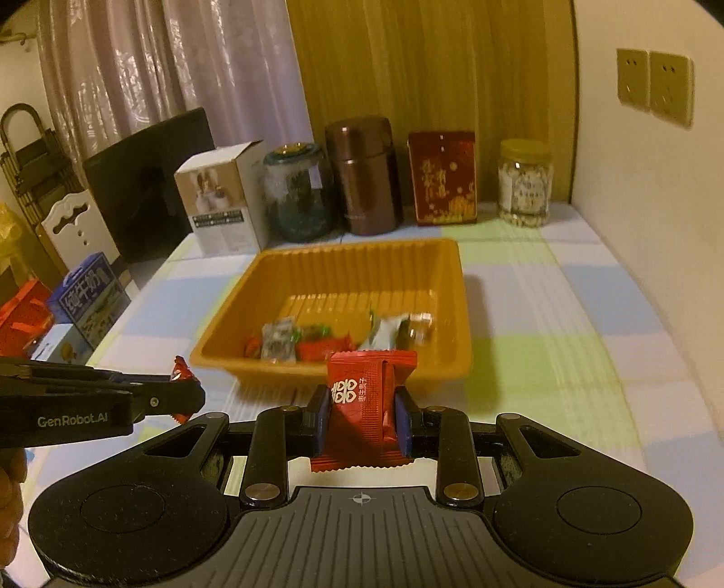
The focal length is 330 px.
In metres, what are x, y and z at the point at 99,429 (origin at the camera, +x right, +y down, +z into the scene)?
(-0.109, 0.048, 0.103)

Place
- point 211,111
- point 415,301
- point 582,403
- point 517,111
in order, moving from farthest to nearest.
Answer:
point 211,111 > point 517,111 > point 415,301 > point 582,403

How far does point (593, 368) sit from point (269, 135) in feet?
4.932

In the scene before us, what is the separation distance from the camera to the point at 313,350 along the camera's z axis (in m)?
0.346

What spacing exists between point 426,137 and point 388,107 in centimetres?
12.0

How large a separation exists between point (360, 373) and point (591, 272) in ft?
1.456

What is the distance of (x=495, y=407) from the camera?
0.964 feet

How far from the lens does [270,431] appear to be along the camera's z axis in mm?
80

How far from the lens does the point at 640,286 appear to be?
1.225 ft

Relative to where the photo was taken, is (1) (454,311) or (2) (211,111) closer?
(1) (454,311)

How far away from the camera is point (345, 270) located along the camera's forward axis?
0.442m

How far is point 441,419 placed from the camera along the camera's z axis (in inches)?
3.51

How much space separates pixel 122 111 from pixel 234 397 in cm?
178.9

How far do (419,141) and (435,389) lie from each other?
36.8cm

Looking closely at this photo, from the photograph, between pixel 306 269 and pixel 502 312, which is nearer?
pixel 502 312

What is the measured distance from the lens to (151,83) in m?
1.097

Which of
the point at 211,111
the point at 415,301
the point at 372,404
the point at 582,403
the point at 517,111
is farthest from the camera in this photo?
the point at 211,111

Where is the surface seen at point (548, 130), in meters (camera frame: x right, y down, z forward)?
(0.346, -0.341, 0.494)

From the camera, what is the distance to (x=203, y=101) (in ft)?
4.013

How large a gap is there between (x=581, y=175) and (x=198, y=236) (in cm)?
74.6

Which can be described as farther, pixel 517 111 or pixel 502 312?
pixel 517 111

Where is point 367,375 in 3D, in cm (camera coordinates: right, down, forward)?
(0.2, 2.5, 13.8)

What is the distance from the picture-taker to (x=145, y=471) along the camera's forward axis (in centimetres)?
5.5
